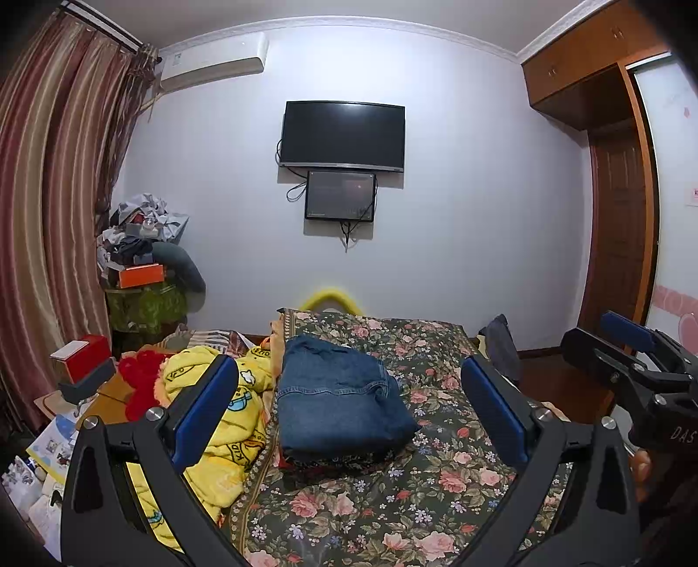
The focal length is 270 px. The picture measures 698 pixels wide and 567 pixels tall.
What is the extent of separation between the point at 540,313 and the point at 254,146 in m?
2.430

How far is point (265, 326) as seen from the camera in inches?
66.26

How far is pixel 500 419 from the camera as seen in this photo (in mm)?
72

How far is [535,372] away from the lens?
5.188 ft

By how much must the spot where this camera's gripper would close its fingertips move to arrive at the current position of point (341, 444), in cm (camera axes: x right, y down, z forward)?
(-1.2, 22.3, 23.4)

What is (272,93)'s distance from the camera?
54.25 inches

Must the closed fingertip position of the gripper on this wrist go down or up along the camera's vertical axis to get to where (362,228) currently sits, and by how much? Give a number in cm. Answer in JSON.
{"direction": "up", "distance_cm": 34.6}

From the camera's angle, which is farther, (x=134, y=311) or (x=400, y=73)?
(x=400, y=73)

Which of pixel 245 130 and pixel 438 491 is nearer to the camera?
pixel 438 491

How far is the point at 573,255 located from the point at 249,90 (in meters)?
2.786

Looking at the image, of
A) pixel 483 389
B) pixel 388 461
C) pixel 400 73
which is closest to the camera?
pixel 483 389

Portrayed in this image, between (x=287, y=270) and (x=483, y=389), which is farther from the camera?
(x=287, y=270)

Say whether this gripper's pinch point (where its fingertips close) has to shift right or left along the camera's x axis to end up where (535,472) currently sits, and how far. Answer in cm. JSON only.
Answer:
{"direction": "right", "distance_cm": 4.7}

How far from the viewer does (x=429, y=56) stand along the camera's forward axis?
1.336 meters

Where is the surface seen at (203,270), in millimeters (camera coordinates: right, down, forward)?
(-963, -68, 1591)

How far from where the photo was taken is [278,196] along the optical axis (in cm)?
152.6

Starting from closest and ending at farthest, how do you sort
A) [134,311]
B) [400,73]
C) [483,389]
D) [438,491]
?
[483,389], [438,491], [134,311], [400,73]

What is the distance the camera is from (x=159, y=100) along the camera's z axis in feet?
4.310

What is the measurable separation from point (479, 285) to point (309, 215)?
3.942 ft

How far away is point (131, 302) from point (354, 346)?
1.275 meters

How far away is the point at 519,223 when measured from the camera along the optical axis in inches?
62.95

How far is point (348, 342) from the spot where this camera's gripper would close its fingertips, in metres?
0.713

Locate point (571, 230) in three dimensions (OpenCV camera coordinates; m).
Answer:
(1.842, -0.421, 1.623)

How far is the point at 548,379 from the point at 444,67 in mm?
2378

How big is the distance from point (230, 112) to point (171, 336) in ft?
4.659

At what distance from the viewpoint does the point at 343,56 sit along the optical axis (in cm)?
133.1

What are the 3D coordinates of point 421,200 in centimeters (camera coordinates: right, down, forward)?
(44.2, -49.2, 155.5)
